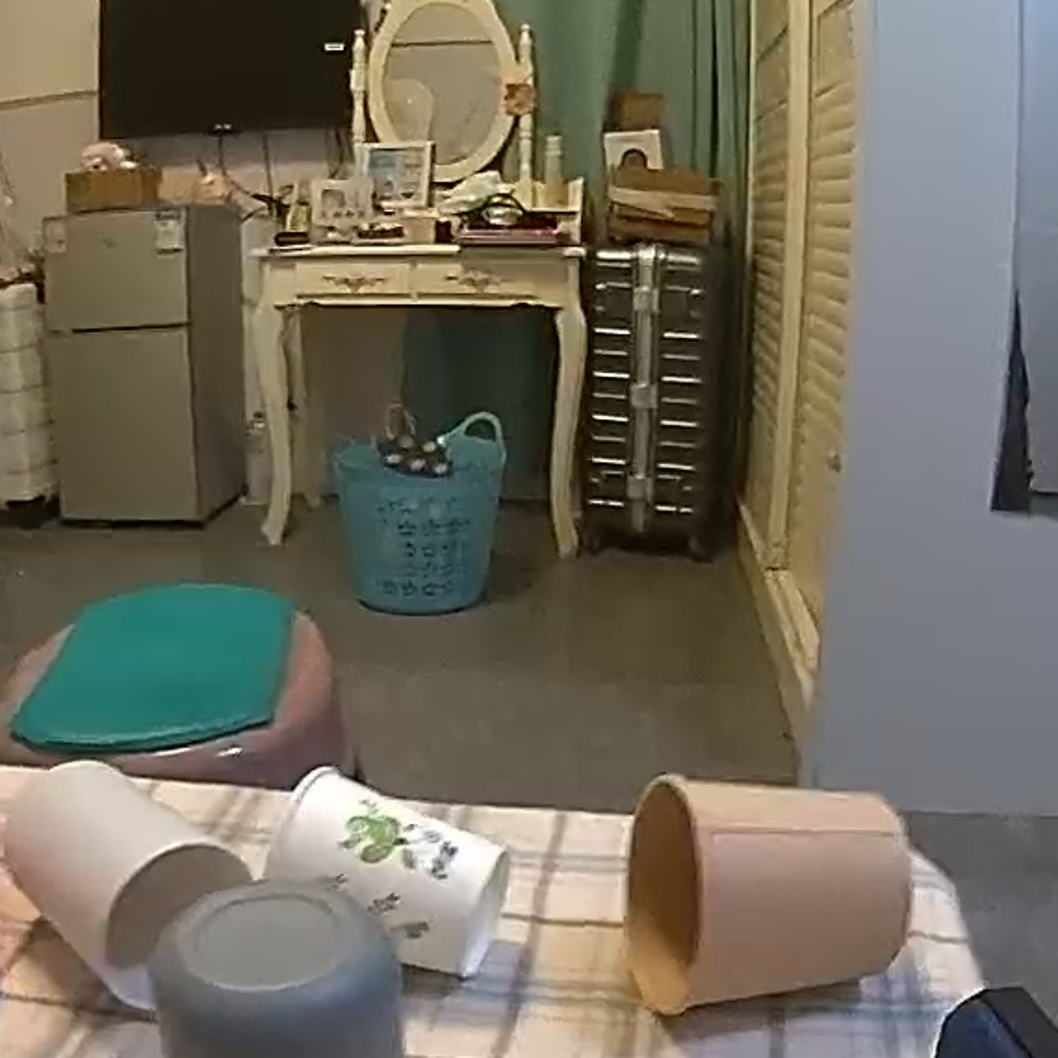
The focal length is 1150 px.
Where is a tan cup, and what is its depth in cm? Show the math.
Position in the image: (760, 893)
Opposite edges: (761, 996), (775, 788)
Size in pixels = √((775 − 761)² + (996 − 788)²) = 208 px
True size ≈ 7.6 cm
Distance = focal length × true size / size in pixels = 1150 × 7.6 / 208 = 42.0 cm
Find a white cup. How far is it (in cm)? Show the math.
Position in the image: (398, 860)
Opposite edges: (282, 828), (496, 923)
Size in pixels = √((496 − 282)² + (923 − 828)²) = 234 px
True size ≈ 8.9 cm
Distance = focal length × true size / size in pixels = 1150 × 8.9 / 234 = 43.7 cm
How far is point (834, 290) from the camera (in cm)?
161.9
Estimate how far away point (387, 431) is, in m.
2.92
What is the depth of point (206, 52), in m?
2.71
